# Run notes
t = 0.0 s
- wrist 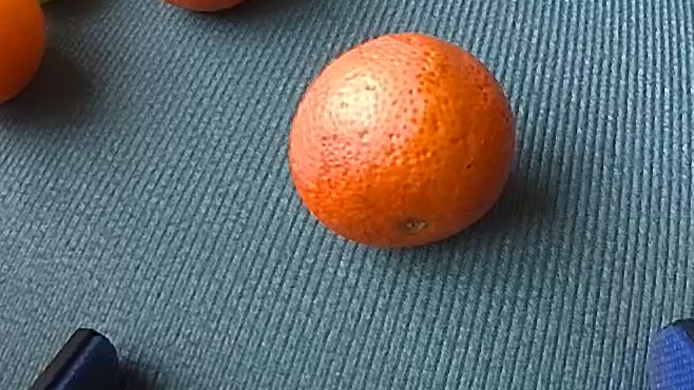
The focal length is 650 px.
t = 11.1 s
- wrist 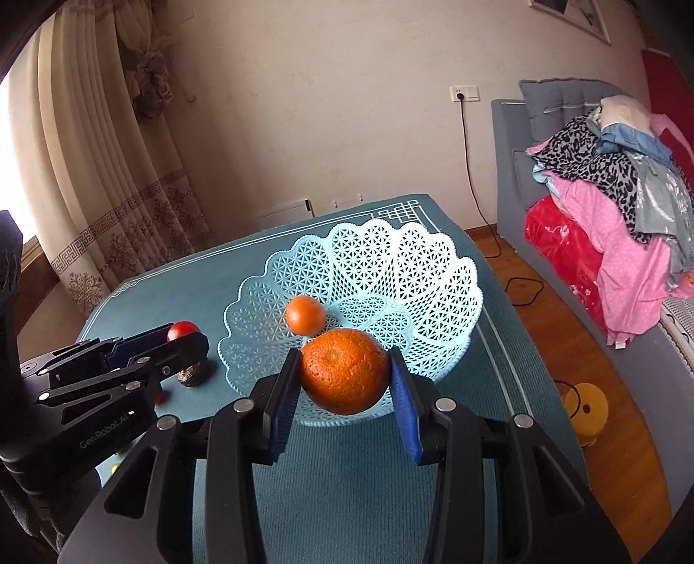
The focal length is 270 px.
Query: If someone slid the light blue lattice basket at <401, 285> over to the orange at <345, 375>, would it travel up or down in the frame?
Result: down
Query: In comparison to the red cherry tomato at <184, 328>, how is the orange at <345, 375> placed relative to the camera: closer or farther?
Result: closer
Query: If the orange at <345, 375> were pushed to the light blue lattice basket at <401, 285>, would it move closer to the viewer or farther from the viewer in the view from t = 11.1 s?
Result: farther
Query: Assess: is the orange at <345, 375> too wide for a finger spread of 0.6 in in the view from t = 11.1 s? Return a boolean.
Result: true
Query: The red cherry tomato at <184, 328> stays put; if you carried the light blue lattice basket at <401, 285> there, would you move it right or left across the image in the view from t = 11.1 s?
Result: left
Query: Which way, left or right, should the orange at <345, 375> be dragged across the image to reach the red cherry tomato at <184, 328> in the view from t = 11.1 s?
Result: left
